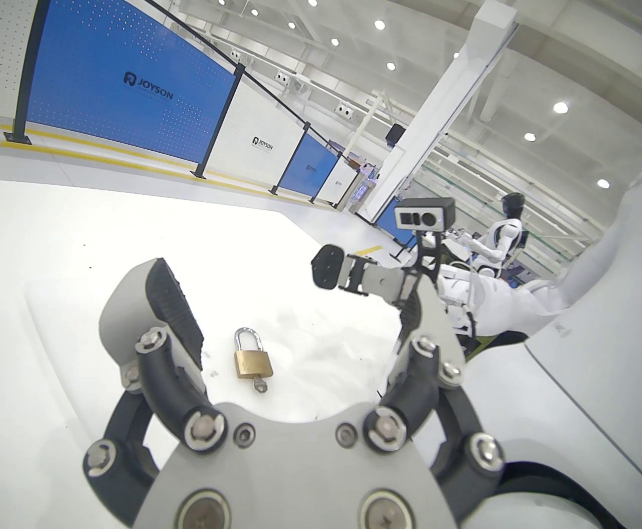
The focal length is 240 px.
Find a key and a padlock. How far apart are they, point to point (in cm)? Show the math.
Key: at (258, 384), depth ≈ 29.1 cm
Padlock: at (253, 360), depth ≈ 30.8 cm
Gap across the image ≈ 2.5 cm
Depth gap = 30.8 - 29.1 = 1.7 cm
Distance = sqrt(gap across the image^2 + depth gap^2) = sqrt(2.5^2 + 1.7^2) = 3.0 cm
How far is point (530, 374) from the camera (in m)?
0.24
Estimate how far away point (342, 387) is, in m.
0.37
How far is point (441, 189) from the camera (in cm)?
630.3
